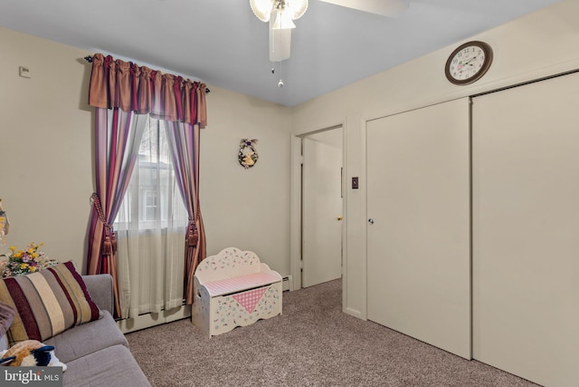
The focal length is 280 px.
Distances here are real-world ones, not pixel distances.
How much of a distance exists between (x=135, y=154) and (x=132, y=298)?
4.14 feet

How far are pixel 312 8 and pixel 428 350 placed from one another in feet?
8.66

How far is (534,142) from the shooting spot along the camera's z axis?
188 cm

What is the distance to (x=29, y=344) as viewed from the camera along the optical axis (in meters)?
1.24

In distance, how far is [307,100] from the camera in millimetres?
3510

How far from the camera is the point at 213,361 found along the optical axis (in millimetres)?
2100

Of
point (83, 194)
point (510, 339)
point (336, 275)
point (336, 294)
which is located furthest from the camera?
point (336, 275)

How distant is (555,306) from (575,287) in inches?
6.5

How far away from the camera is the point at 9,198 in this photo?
2.05m

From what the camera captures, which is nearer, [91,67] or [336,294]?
[91,67]

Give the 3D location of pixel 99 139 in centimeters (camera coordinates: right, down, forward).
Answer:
(-156, -45, 234)

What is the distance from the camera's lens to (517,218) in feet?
6.38

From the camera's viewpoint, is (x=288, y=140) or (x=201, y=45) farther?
(x=288, y=140)

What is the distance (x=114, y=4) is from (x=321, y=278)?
357 centimetres

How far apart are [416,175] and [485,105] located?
700mm

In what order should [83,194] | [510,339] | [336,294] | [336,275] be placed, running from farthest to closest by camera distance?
[336,275]
[336,294]
[83,194]
[510,339]

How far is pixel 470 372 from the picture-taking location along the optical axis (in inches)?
78.0

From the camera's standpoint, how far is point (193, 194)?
283 centimetres

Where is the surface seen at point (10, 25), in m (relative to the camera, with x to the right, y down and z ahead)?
(-1.98, -1.19, 2.02)

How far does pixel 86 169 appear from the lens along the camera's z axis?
2346mm

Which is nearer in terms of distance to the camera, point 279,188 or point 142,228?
point 142,228

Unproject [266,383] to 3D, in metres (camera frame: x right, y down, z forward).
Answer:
(-0.15, 1.23, 1.84)

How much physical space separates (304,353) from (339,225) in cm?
227
